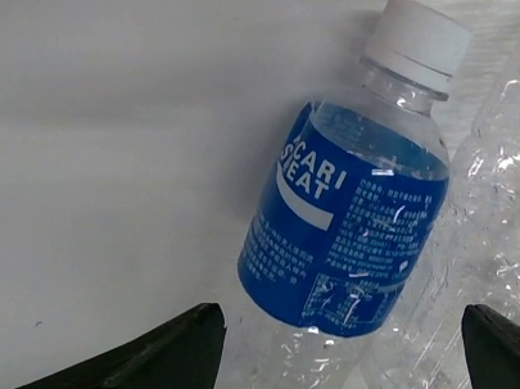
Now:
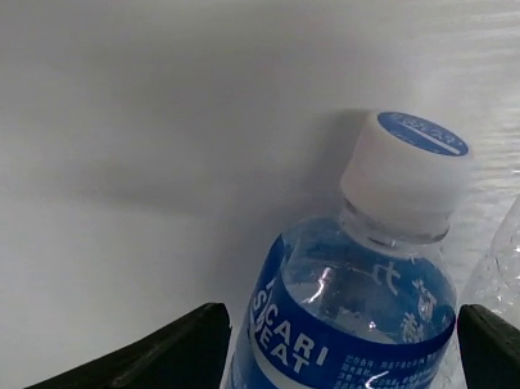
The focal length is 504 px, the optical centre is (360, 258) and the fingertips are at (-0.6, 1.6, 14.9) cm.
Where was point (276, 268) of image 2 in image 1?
[305, 121]
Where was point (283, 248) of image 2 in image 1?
[310, 107]
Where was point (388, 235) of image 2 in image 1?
[402, 92]
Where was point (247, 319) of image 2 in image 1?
[273, 170]
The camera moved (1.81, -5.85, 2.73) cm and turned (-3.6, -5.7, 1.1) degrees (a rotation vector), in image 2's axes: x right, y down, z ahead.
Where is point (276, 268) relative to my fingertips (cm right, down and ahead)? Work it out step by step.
In image 1: (305, 121)
Lens distortion: small
Corrected for the turn = (305, 121) rotated by (3.6, 5.7, -1.1) degrees = (352, 88)
Shift in y = 88 - 268 = -180 px
Pixels from centre = 88 - 258 = -170 px
Depth = (focal length * move down - pixels from centre * move ahead) / shift = (504 * (-5.85) - (-170) * 2.73) / (-180) = (-2948.4 - (-464.1)) / (-180) = -2484.3 / (-180) = 13.8 cm
Right of the camera = (x - centre x) * depth / focal length = (276 - 360) * 13.8 / 504 = -2.3 cm
Down from the camera = (y - centre y) * depth / focal length = (268 - 258) * 13.8 / 504 = 0.3 cm
From the fingertips = (right, down, depth) - fingertips = (-2.3, 0.3, 13.8) - (-0.6, 1.6, 14.9) = (-1.7, -1.3, -1.1) cm
If I closed now, would that point be between the fingertips? maybe
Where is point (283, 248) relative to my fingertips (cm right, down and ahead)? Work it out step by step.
In image 1: (310, 107)
Lens distortion: small
Corrected for the turn = (310, 107) rotated by (3.6, 5.7, -1.1) degrees = (357, 73)
Shift in y = 73 - 248 = -175 px
Pixels from centre = 73 - 258 = -185 px
Depth = (focal length * move down - pixels from centre * move ahead) / shift = (504 * (-5.85) - (-185) * 2.73) / (-175) = (-2948.4 - (-505.05)) / (-175) = -2443.35 / (-175) = 14.0 cm
Right of the camera = (x - centre x) * depth / focal length = (283 - 360) * 14.0 / 504 = -2.1 cm
Down from the camera = (y - centre y) * depth / focal length = (248 - 258) * 14.0 / 504 = -0.3 cm
From the fingertips = (right, down, depth) - fingertips = (-2.1, -0.3, 14.0) - (-0.6, 1.6, 14.9) = (-1.5, -1.9, -0.9) cm
If I closed now, would that point be between the fingertips? no
